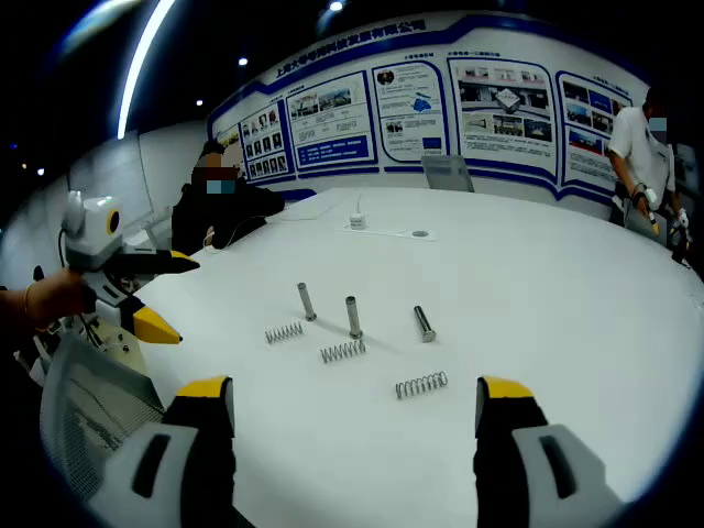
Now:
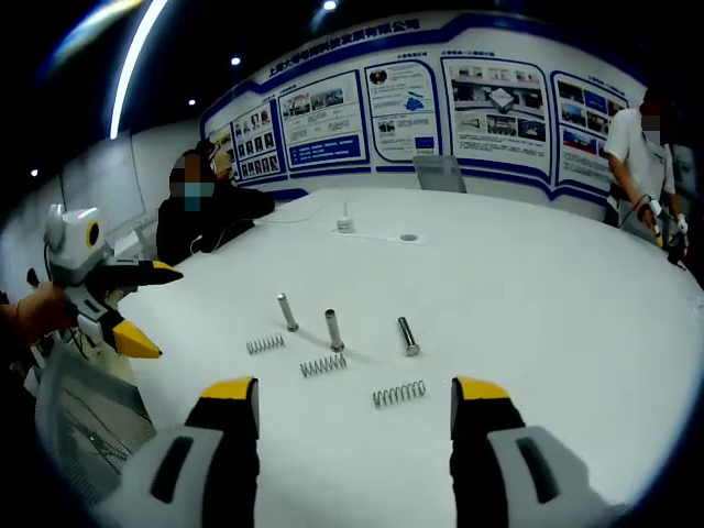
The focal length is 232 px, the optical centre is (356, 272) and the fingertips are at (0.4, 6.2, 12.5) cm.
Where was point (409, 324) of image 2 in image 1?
[424, 312]
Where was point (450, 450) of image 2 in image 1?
[474, 448]
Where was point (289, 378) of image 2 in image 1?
[309, 364]
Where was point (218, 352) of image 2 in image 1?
[235, 341]
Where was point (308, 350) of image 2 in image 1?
[327, 338]
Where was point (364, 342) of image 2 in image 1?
[381, 330]
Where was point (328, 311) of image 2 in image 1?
[349, 298]
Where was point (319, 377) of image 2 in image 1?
[339, 364]
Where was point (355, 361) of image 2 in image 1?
[374, 347]
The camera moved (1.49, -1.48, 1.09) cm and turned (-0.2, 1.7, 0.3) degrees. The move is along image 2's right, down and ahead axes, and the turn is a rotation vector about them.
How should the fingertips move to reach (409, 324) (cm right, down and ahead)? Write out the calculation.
Same point in image 1: (424, 312)
Lens distortion: small
With the camera's turn undone = (424, 312) rotated by (0.2, -1.7, -0.3) degrees = (417, 311)
Parallax in y = 311 - 324 = -13 px
Pixels from centre = 311 - 272 = 39 px
Depth = (focal length × move down - pixels from centre × move ahead) / parallax = (232 × (-1.48) - 39 × 1.09) / (-13) = (-343.36 - 42.51) / (-13) = -385.87 / (-13) = 29.7 cm
Right of the camera ≈ 7.0 cm
Down from the camera ≈ 7.0 cm
Offset = (right, down, depth) - fingertips = (7.0, 7.0, 29.7) - (0.4, 6.2, 12.5) = (6.6, 0.8, 17.2) cm
If I closed now, would that point be between the fingertips? no
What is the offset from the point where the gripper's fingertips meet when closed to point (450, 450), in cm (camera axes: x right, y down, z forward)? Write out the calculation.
Same point in image 1: (474, 448)
Lens distortion: too large to triangulate
Depth ≈ 14.6 cm
Right of the camera ≈ 8.3 cm
Down from the camera ≈ 15.7 cm
Offset = (right, down, depth) - fingertips = (8.3, 15.7, 14.6) - (0.4, 6.2, 12.5) = (7.9, 9.5, 2.1) cm
If I closed now, would that point be between the fingertips? no
